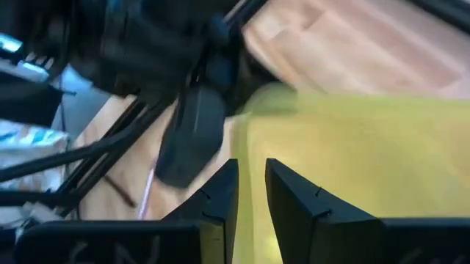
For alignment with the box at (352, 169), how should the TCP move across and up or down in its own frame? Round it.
You'd move 13 centimetres to the right and 8 centimetres down.
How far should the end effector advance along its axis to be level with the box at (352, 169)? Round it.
Estimated 15 centimetres.
